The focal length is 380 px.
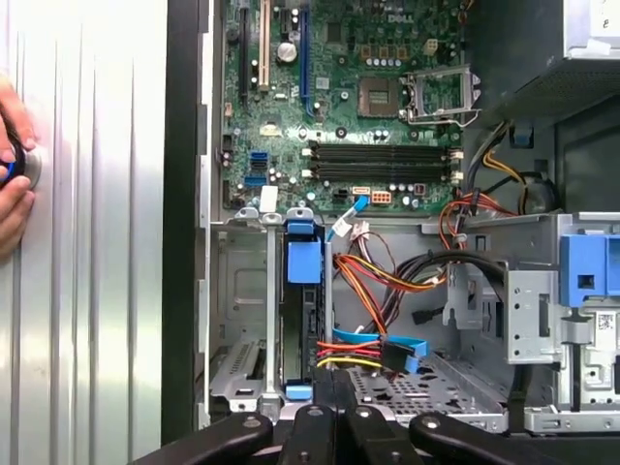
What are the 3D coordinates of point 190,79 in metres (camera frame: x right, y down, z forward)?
(-0.073, -0.096, 0.233)

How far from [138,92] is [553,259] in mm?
414

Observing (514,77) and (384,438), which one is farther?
(514,77)

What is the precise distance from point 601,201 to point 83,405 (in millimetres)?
549

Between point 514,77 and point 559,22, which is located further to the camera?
point 514,77

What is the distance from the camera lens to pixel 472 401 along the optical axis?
28.7 centimetres

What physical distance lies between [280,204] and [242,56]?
0.503 feet

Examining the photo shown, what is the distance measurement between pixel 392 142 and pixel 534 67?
141mm

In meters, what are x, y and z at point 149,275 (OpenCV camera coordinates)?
(-0.169, 0.040, 0.403)

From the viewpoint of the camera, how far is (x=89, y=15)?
0.40 m

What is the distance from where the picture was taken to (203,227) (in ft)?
0.78

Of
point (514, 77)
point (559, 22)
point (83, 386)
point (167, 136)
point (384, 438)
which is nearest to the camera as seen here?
point (384, 438)

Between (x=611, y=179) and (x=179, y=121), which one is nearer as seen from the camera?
(x=179, y=121)

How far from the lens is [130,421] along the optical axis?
40.1cm

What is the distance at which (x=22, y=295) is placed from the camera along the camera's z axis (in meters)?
0.40

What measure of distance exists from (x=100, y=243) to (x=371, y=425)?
0.38 meters

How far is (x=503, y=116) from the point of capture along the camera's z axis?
37.6cm

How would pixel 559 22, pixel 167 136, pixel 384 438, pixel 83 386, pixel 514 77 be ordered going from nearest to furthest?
pixel 384 438, pixel 167 136, pixel 559 22, pixel 514 77, pixel 83 386

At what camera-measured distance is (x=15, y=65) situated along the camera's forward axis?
0.40 meters

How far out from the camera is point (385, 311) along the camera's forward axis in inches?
13.45

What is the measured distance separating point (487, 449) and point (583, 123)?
394 millimetres

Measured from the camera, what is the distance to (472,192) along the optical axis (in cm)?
38.7

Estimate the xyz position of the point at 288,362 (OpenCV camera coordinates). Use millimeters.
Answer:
(-14, 83, 252)
